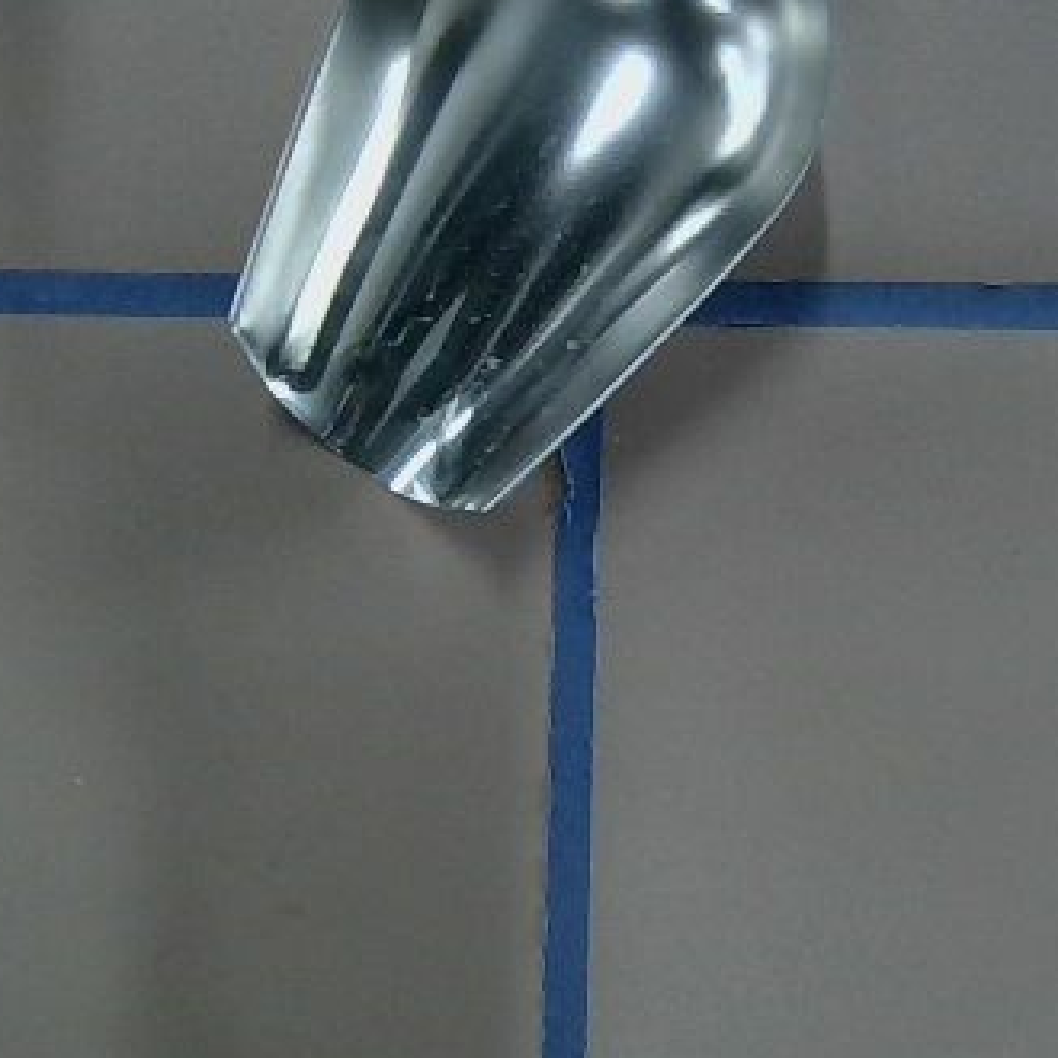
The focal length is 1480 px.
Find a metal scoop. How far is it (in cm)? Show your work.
Position in the image: (543, 155)
Opposite edges: (341, 7), (799, 182)
Apparent size = √((799 − 341)² + (182 − 7)²) = 490 px
Actual size ≈ 9.8 cm
Depth = focal length × actual size / apparent size = 1480 × 9.8 / 490 = 29.6 cm
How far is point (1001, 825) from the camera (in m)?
0.32
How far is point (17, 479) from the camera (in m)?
0.34
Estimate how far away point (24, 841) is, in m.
0.34
